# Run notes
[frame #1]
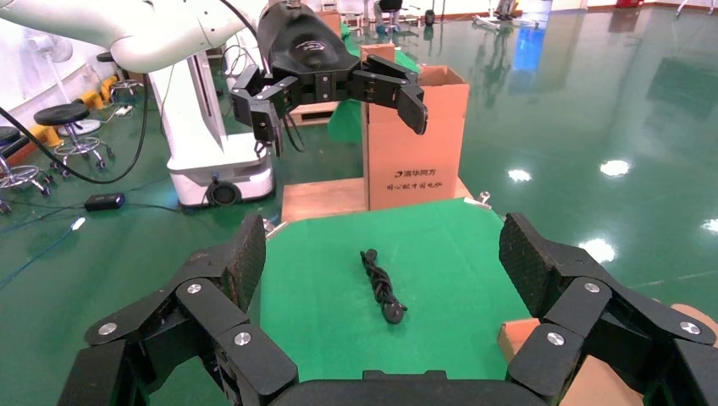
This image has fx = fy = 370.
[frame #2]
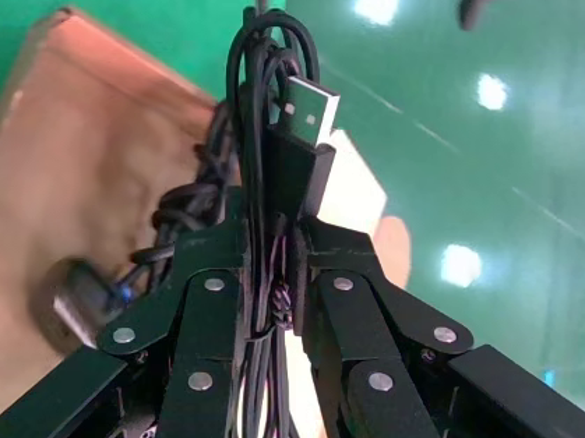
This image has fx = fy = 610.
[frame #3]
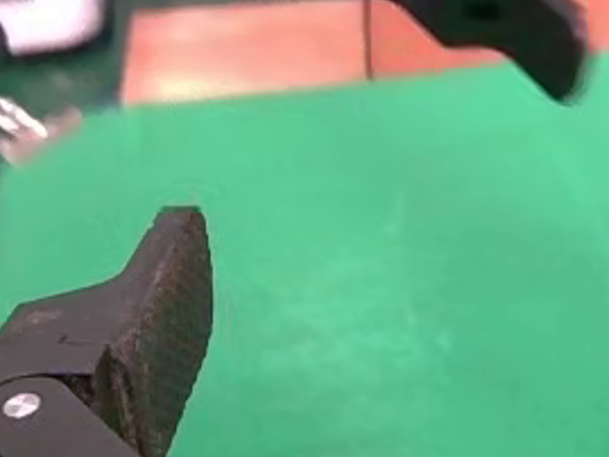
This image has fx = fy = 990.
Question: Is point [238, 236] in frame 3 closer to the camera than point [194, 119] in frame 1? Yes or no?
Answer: yes

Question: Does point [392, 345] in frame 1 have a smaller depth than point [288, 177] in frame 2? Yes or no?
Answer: no

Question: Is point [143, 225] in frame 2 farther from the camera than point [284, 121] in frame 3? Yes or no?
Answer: no

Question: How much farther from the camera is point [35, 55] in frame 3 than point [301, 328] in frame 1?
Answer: 1.508 meters

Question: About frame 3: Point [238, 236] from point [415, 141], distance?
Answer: 0.174 meters

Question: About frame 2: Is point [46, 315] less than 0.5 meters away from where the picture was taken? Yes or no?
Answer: yes

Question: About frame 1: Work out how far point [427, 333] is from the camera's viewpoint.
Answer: 0.663 meters

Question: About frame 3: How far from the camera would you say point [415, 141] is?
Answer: 0.809 meters

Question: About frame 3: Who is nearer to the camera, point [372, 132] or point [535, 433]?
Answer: point [535, 433]

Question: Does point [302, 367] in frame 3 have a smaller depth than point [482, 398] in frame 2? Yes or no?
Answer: no

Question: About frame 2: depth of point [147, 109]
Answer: 0.379 meters

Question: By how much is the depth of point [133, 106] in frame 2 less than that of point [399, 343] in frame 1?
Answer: 0.276 meters

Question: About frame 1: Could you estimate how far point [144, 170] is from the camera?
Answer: 2.618 meters

